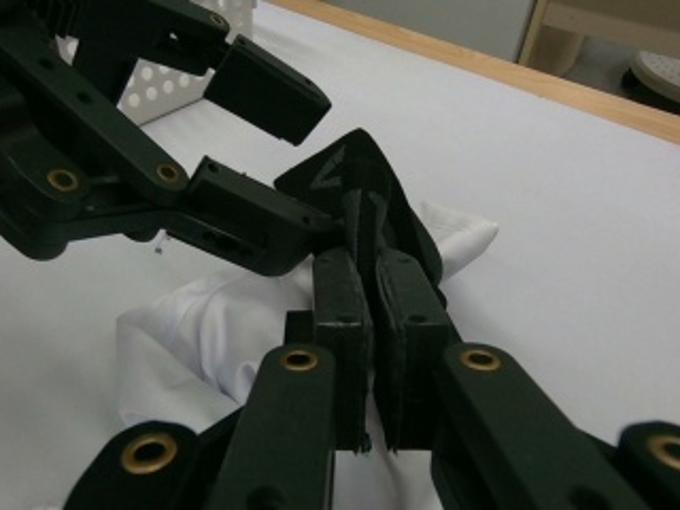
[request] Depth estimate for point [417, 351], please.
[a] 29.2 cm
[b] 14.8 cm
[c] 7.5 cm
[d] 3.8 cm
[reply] [c] 7.5 cm
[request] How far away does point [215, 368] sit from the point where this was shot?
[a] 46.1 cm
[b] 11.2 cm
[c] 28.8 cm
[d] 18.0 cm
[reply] [d] 18.0 cm
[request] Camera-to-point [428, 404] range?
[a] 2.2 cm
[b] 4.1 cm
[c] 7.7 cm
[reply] [c] 7.7 cm
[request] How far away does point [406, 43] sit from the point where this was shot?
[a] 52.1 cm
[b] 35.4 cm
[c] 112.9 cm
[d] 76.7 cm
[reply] [a] 52.1 cm
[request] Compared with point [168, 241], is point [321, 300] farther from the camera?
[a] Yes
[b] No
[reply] [b] No
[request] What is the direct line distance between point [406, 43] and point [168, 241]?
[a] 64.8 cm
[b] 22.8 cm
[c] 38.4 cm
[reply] [c] 38.4 cm
